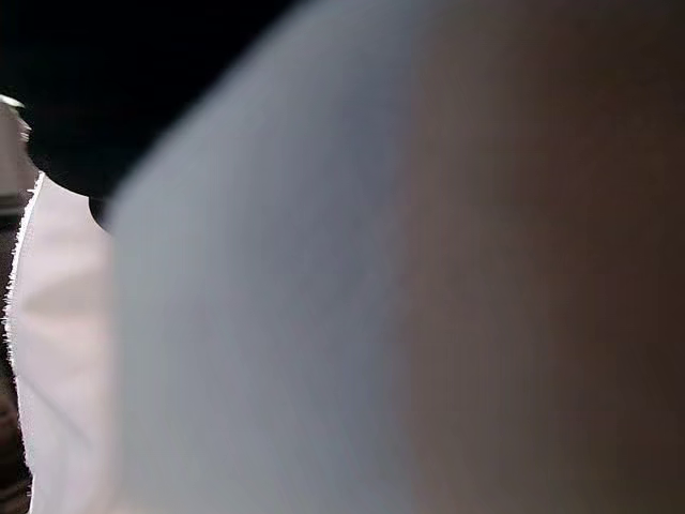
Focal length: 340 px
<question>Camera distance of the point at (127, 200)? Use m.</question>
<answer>approx. 0.072 m</answer>
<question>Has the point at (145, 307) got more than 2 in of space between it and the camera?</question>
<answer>yes</answer>
